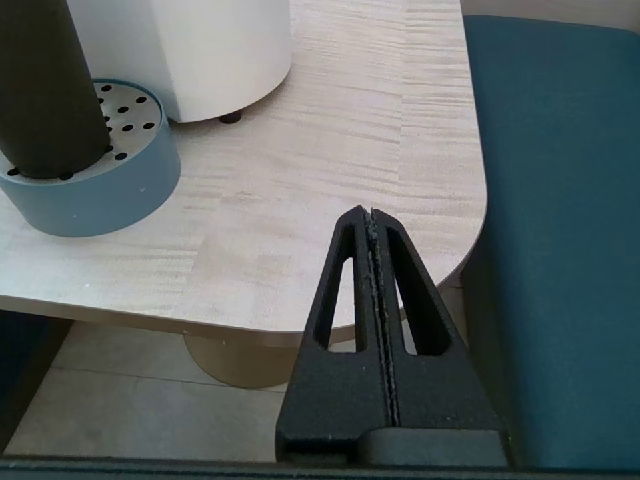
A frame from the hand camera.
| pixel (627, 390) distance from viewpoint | 53.9 cm |
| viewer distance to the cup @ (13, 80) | 22.6 cm |
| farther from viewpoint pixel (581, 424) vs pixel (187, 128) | pixel (581, 424) |
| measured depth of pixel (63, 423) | 96.8 cm |
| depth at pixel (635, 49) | 108.8 cm |
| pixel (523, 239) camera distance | 69.8 cm |
